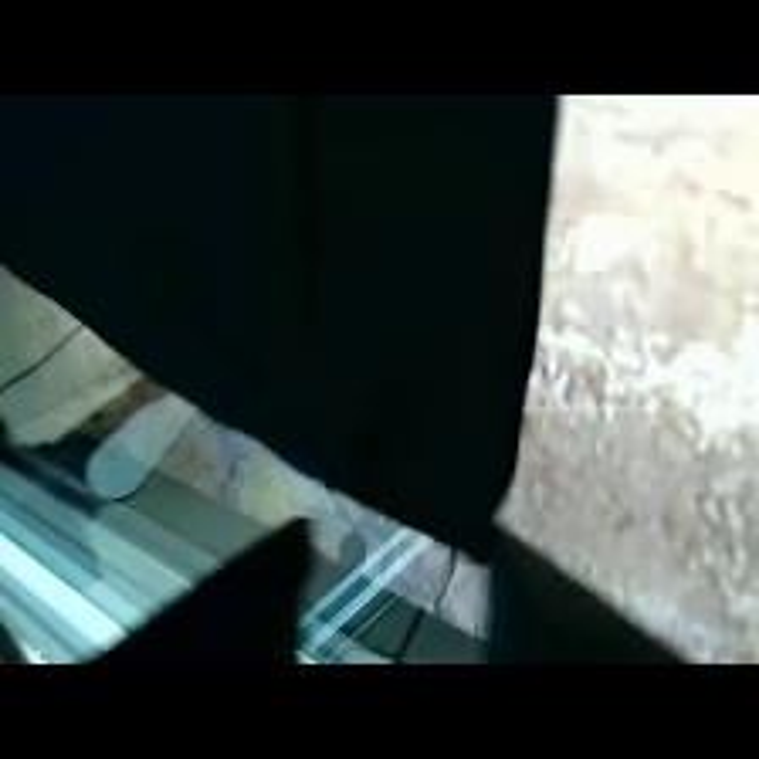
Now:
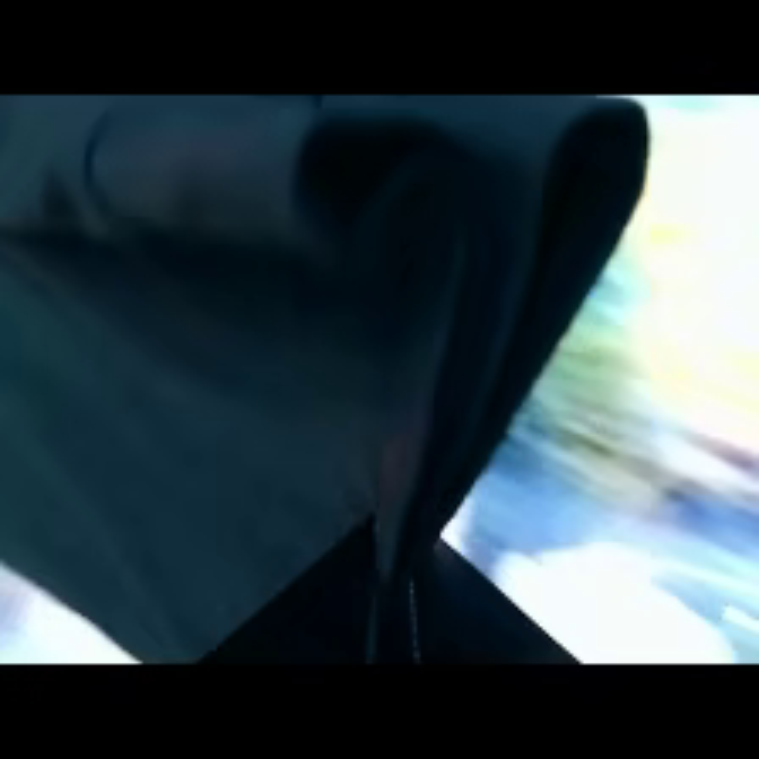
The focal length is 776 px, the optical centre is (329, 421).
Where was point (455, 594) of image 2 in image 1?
on the gripper
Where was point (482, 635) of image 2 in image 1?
on the gripper
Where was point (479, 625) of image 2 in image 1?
on the gripper
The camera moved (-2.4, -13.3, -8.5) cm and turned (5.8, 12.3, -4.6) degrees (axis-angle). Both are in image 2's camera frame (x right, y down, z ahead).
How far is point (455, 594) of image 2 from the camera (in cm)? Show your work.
Same point in image 1: it moves with the camera, so can't triangulate
Estimated depth ≈ 12.5 cm
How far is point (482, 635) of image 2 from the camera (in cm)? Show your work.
Same point in image 1: it moves with the camera, so can't triangulate
Estimated depth ≈ 11.1 cm
